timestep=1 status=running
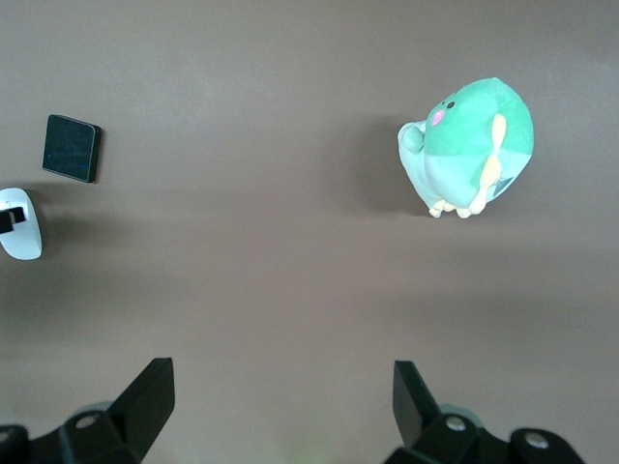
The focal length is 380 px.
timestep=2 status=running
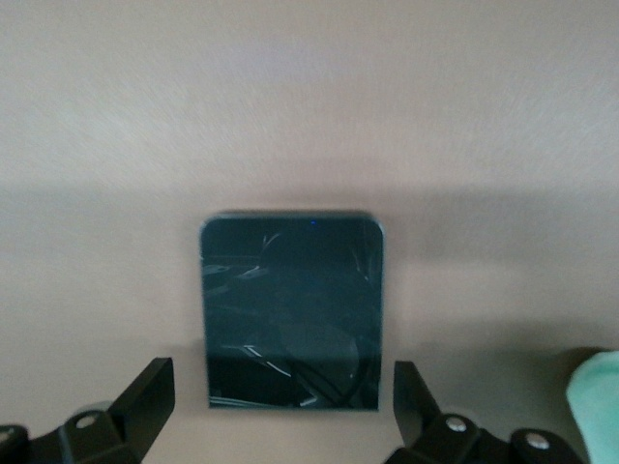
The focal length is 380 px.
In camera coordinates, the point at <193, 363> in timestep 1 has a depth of 23.9 in.
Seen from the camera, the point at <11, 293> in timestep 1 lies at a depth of 23.9 in.
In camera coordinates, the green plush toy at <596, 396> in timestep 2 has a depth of 5.9 in.
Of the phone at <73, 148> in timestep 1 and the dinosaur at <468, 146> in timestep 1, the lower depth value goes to the dinosaur.
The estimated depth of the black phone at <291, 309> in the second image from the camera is 6.2 in.
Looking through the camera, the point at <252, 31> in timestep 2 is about 5.8 in away.
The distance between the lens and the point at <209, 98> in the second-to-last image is 20.8 in.
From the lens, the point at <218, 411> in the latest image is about 6.7 in away.
